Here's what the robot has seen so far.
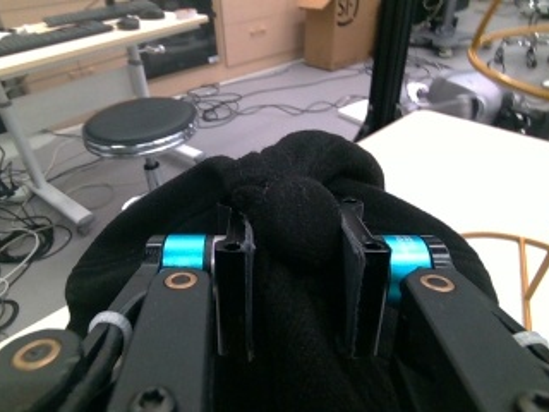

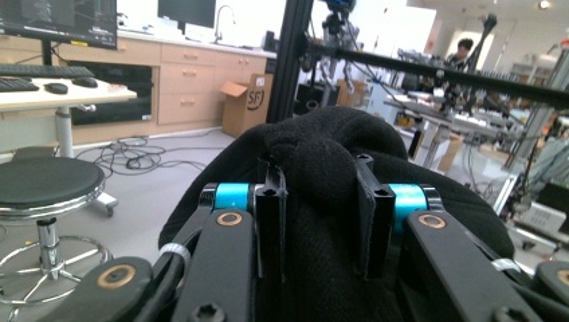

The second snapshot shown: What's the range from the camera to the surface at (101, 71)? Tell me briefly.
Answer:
Maybe 2.118 metres.
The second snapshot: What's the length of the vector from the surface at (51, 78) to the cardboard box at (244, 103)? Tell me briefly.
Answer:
Roughly 1.665 metres in a straight line.
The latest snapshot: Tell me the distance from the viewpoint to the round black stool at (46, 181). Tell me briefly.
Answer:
0.842 metres from the camera.
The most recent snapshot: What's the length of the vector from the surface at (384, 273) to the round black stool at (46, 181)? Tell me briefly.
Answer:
I get 1.050 metres.
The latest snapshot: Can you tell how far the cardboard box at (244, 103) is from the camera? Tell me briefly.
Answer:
Around 2.806 metres.
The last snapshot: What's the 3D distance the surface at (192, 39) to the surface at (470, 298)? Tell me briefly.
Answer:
Looks like 3.213 metres.
